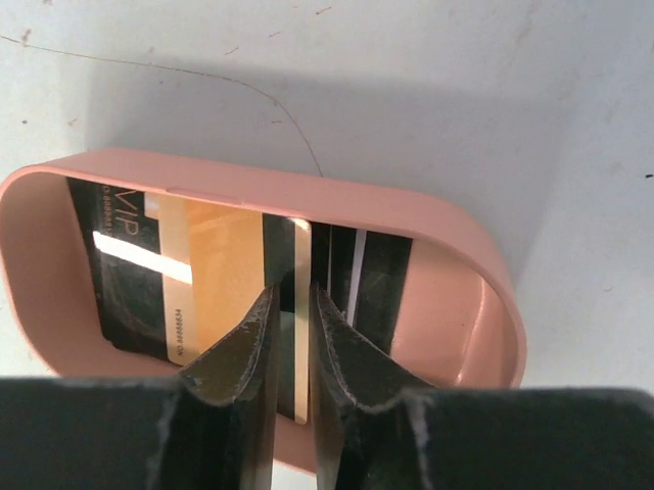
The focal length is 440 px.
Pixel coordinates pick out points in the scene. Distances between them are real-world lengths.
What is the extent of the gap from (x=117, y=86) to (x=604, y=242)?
18.4cm

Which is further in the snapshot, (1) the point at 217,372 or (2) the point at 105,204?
(2) the point at 105,204

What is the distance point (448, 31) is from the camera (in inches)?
5.21

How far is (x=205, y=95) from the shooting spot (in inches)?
6.33

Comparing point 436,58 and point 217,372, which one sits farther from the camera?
point 436,58

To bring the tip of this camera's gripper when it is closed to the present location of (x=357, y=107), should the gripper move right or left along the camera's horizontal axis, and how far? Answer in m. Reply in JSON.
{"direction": "right", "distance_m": 0.021}

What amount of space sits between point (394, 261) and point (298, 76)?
0.072 m

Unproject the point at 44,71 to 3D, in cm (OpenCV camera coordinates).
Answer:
(-11.9, -7.3, 17.6)

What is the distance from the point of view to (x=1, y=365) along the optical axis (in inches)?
10.70

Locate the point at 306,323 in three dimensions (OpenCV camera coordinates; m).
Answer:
(-0.008, 0.029, 0.163)

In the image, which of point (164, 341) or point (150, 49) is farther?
point (164, 341)

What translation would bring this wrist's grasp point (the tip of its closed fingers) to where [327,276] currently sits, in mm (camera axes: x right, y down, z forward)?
(11, -6, 11)

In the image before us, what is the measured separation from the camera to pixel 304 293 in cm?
15.7

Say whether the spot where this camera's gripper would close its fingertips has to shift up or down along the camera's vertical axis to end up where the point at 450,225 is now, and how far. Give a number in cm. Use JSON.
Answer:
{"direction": "up", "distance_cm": 2.3}

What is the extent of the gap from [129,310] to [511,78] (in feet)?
0.562

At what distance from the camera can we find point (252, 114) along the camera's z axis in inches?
6.26

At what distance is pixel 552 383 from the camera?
167mm

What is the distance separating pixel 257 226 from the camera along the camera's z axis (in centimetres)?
15.2

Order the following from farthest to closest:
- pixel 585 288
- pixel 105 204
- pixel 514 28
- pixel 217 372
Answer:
pixel 105 204, pixel 585 288, pixel 514 28, pixel 217 372

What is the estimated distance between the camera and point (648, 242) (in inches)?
5.51

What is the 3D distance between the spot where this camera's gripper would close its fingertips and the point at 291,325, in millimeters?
21

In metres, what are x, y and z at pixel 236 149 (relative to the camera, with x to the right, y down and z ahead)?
(-0.035, -0.036, 0.166)

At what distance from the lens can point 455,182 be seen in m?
0.149

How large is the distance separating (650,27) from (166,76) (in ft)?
0.497

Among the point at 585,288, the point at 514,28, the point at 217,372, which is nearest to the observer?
the point at 217,372

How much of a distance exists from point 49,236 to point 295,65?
0.120 meters

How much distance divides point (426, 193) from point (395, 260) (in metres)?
0.025
